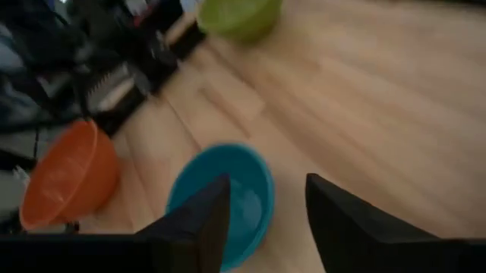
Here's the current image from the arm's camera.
Of the two candidates, the orange bowl at pixel (83,179) and the blue bowl at pixel (231,159), the one nearest the TCP is the blue bowl.
